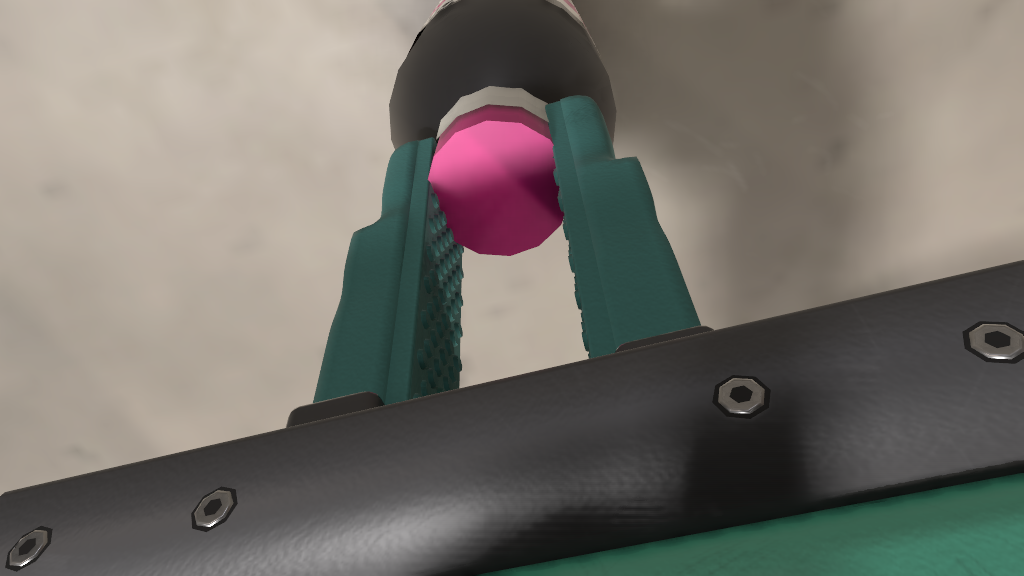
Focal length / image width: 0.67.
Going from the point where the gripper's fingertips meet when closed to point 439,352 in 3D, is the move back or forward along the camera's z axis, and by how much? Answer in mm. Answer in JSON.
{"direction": "back", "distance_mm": 41}

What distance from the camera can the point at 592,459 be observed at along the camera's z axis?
2.32 inches

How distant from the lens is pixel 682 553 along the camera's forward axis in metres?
0.050

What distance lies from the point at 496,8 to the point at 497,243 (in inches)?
2.24

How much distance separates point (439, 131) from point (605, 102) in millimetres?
45

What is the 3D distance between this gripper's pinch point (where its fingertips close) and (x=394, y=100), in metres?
0.034

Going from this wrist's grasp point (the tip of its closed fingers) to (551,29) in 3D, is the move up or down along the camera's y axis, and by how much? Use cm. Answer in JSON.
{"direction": "up", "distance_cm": 3.0}

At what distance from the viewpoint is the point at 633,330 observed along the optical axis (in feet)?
0.281

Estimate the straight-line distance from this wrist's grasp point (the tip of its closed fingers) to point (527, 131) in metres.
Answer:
0.024

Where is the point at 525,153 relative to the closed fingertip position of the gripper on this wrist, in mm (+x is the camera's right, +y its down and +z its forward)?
(5, 3, -21)

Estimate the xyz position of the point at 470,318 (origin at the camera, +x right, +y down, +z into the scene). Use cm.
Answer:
(-2.0, 1.5, 32.9)

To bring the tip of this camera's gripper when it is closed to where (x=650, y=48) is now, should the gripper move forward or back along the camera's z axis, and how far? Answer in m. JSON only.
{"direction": "forward", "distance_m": 0.120}

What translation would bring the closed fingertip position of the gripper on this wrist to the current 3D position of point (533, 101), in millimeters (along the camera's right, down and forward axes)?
(7, -10, -9)

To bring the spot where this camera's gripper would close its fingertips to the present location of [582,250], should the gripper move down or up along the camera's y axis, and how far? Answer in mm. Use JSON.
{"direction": "down", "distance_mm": 22}

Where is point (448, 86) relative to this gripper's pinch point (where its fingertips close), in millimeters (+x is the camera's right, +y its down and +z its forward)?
(-11, -16, -1)

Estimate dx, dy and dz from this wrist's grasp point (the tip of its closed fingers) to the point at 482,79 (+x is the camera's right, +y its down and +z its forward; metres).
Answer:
(-0.004, -0.016, -0.004)

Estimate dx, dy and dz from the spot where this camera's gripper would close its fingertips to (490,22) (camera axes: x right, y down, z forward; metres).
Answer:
(-0.003, -0.031, 0.003)

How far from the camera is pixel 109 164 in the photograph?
0.943 feet

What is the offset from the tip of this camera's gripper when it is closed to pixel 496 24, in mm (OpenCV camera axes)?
(-1, -31, 3)

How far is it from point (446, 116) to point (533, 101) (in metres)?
0.019
